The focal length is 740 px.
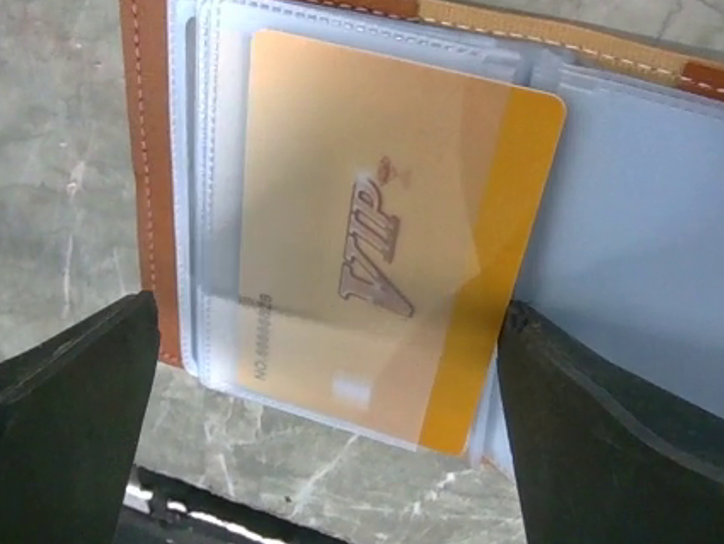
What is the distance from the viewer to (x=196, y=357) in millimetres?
182

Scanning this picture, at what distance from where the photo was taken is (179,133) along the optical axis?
0.15m

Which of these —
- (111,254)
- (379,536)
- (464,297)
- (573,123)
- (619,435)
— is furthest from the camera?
(379,536)

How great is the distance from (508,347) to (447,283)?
0.71 inches

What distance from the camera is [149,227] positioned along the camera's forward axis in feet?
0.56

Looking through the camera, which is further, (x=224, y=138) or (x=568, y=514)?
(x=224, y=138)

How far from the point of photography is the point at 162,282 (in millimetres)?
177

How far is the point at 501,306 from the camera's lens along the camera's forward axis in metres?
0.14

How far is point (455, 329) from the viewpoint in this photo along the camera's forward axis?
0.15 meters

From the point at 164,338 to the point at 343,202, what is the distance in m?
0.07

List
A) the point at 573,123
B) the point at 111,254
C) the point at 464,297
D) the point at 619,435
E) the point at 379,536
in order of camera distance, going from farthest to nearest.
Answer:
the point at 379,536 → the point at 111,254 → the point at 464,297 → the point at 573,123 → the point at 619,435

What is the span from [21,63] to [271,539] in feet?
0.49

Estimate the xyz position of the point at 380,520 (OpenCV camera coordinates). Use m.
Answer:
(0.005, 0.067, 0.206)

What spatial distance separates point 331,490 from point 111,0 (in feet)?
0.44

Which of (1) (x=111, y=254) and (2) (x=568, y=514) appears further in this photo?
(1) (x=111, y=254)

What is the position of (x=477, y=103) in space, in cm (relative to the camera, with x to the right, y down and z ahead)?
(2.0, -2.9, 12.5)

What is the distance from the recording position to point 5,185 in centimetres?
18.2

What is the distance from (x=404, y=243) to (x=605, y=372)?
2.02 inches

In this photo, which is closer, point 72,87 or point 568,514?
point 568,514

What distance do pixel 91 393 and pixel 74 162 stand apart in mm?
77

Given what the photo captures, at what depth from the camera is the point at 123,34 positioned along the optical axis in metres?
0.15

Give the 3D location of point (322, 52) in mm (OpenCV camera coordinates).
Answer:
(-7, -39, 128)

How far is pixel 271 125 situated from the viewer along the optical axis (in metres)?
0.14
